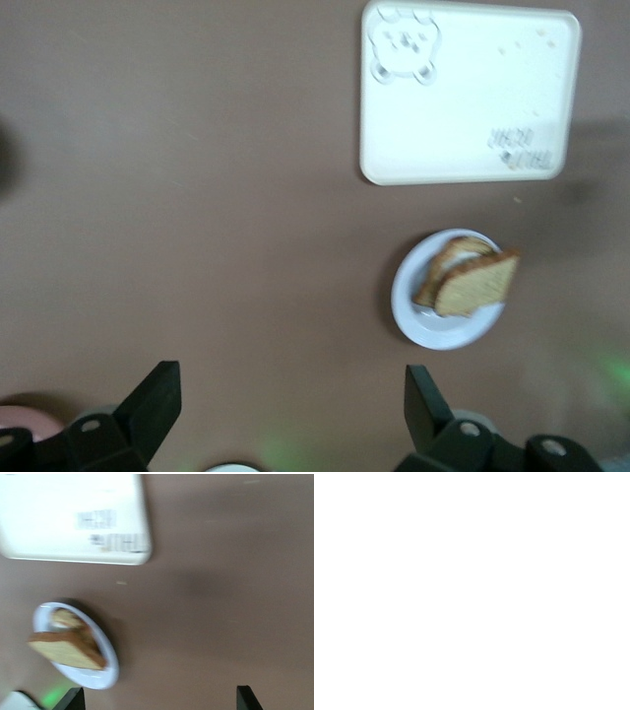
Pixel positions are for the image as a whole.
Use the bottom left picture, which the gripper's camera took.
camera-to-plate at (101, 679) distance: 56.2cm
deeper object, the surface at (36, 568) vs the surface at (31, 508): the surface at (36, 568)
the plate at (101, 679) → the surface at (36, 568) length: 27.3cm
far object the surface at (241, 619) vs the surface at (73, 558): the surface at (73, 558)
